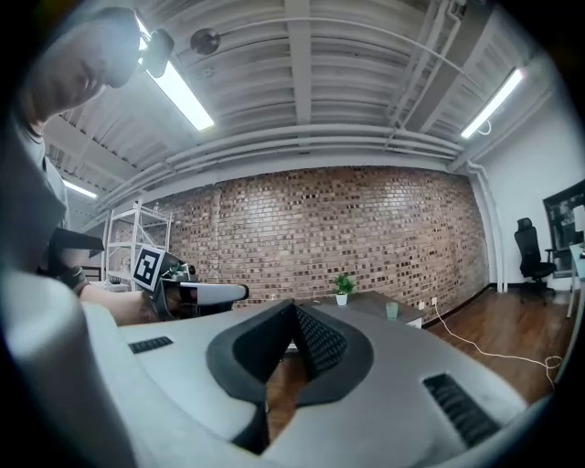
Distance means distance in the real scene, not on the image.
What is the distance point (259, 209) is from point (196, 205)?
3.279ft

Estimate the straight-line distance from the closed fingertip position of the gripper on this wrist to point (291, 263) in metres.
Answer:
1.447

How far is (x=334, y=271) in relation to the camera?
146.7cm

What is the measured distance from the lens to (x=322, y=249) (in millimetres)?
1524

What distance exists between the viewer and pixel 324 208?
161.3 centimetres

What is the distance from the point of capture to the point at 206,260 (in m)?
1.595

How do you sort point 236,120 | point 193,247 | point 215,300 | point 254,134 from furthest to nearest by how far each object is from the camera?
point 193,247, point 236,120, point 254,134, point 215,300

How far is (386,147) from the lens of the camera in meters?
1.463

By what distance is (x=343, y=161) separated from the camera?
67.77 inches

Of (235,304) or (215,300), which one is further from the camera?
(235,304)

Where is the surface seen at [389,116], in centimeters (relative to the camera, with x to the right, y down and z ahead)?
(124.5, -147.1, 124.8)

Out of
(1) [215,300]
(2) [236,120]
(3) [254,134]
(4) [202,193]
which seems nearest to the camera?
(1) [215,300]

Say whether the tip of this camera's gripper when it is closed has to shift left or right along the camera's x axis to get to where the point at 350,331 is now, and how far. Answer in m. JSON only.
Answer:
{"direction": "right", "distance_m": 0.038}

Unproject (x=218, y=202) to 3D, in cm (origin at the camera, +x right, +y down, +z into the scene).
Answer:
(-103.4, -38.8, 174.5)

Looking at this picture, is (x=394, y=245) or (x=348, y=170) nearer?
(x=394, y=245)

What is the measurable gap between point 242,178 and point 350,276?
1858 mm

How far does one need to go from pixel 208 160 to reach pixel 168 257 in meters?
1.943

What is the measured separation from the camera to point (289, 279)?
1.486 m

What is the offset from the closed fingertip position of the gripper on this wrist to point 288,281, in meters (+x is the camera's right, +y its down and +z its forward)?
(-0.046, 0.509, 1.375)

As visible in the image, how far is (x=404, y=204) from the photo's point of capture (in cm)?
154.9

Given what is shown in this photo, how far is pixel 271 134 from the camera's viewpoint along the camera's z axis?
4.306ft

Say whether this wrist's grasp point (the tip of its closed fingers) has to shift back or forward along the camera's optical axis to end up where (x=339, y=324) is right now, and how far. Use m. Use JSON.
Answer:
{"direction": "back", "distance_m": 0.037}

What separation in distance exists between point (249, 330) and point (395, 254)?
188.2cm

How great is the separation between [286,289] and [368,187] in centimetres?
162.0

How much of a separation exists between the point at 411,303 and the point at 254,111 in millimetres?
3068

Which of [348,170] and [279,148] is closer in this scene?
[279,148]

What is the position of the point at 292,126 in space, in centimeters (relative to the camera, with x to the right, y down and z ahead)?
(-1.2, -111.9, 127.8)
